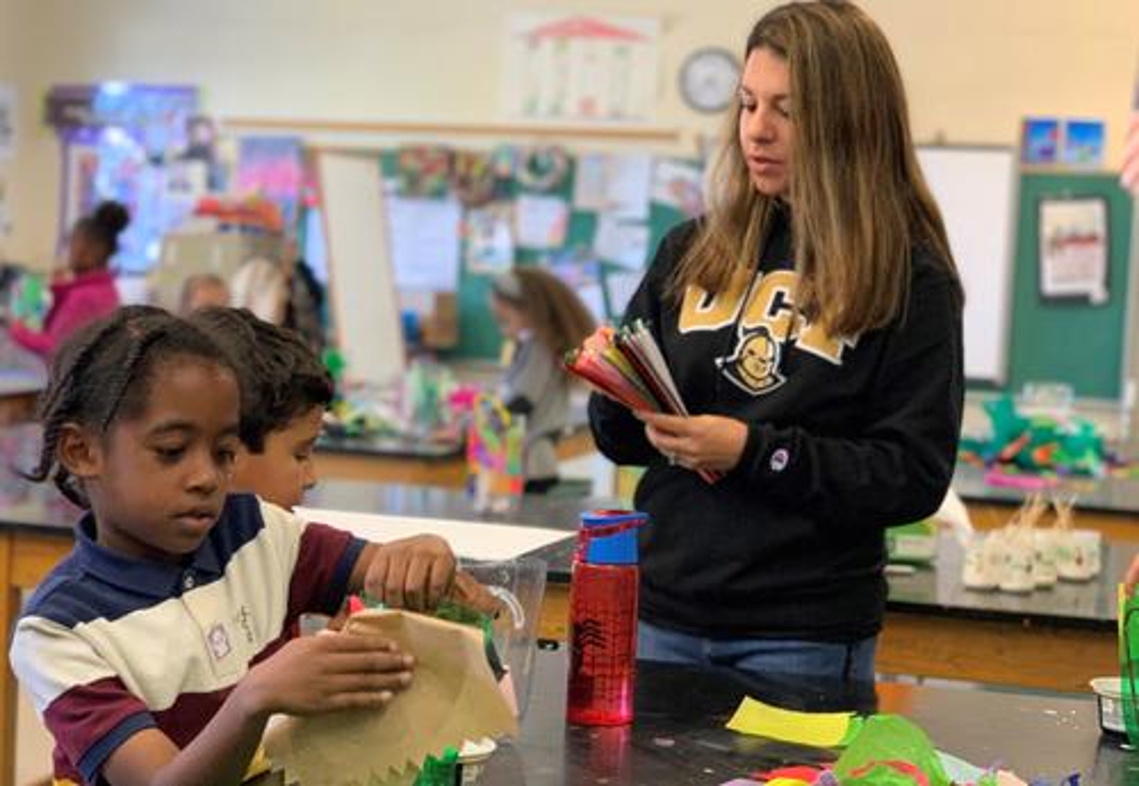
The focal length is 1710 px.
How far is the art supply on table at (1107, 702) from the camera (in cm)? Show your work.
Edges: (1105, 676), (1111, 734)
Physical size ≈ 5.9 cm
Size in the image = √((1111 − 1105)² + (734 − 676)²) = 58 px
Distance from the camera = focal length × physical size ÷ size in the image = 1710 × 5.9 ÷ 58 = 173.9 cm
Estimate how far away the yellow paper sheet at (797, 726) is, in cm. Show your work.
Edges: (732, 714), (848, 732)
Physical size ≈ 11.3 cm
Size in the image = √((848 − 732)² + (732 − 714)²) = 117 px
Distance from the camera = focal length × physical size ÷ size in the image = 1710 × 11.3 ÷ 117 = 165.2 cm
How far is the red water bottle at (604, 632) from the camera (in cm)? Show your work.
Edges: (608, 510), (599, 726)
Physical size ≈ 20.7 cm
Size in the image = √((608 − 599)² + (726 − 510)²) = 216 px
Distance from the camera = focal length × physical size ÷ size in the image = 1710 × 20.7 ÷ 216 = 163.9 cm
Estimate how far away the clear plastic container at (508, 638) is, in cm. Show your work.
Edges: (463, 558), (524, 717)
Physical size ≈ 15.4 cm
Size in the image = √((524 − 463)² + (717 − 558)²) = 170 px
Distance from the camera = focal length × physical size ÷ size in the image = 1710 × 15.4 ÷ 170 = 154.9 cm
